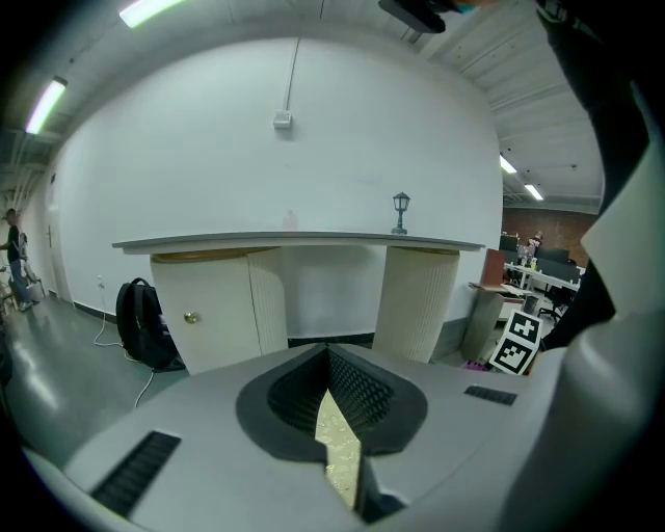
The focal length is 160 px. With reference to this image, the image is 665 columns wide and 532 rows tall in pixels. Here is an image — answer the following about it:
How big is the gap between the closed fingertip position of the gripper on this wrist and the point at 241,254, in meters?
0.280

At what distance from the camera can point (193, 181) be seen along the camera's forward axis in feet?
2.039

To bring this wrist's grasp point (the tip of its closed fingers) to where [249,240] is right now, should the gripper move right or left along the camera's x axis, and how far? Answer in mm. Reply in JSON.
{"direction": "left", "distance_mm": 135}

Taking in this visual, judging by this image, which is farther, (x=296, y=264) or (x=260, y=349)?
(x=296, y=264)

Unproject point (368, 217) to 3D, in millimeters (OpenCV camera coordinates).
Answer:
(215, -265, 818)

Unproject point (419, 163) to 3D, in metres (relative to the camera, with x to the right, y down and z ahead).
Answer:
(0.558, -0.634, 0.786)

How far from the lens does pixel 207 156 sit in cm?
60.3

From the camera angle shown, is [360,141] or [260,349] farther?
[360,141]

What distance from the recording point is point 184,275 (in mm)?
242

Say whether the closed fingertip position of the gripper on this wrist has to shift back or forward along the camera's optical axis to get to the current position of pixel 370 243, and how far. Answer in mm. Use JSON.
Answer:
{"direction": "forward", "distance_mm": 213}

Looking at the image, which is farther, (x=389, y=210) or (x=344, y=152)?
(x=389, y=210)

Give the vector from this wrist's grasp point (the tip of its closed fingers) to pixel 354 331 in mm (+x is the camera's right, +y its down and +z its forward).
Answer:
(165, 386, 878)

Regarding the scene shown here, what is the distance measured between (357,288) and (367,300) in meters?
0.111

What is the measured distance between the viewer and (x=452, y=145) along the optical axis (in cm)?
78.5

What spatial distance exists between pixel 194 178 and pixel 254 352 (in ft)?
2.987

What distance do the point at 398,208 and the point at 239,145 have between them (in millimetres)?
853

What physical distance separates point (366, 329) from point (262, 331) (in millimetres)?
795

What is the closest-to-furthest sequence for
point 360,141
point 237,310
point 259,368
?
point 259,368 → point 237,310 → point 360,141

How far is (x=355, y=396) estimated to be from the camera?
2.84 inches

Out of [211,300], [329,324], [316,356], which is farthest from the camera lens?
[329,324]

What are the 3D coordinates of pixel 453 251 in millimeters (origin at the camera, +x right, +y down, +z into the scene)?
(409, -46, 433)

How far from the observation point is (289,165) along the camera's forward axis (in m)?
0.696

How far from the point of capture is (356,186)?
771 mm

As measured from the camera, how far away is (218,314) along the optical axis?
289 mm

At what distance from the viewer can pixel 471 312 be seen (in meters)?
1.138

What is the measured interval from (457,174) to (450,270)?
37.10 inches

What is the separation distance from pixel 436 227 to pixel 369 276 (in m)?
0.573
